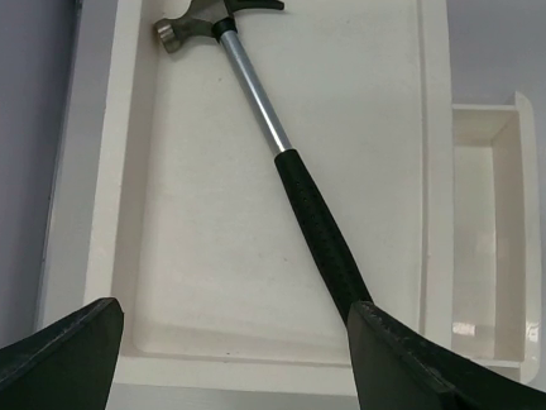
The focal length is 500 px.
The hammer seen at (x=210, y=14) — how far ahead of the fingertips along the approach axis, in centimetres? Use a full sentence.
The along-axis distance from the fingertips to the hammer seen at (x=210, y=14) works out to 22.2 centimeters.
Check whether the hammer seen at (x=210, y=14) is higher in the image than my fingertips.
Yes.
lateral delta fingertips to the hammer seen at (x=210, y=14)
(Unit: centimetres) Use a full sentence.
To be in line with the hammer seen at (x=210, y=14), the fingertips should slide 2.0 centimeters to the left.
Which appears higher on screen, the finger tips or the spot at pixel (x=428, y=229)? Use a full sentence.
In the 2D image, the spot at pixel (x=428, y=229) appears higher than the finger tips.
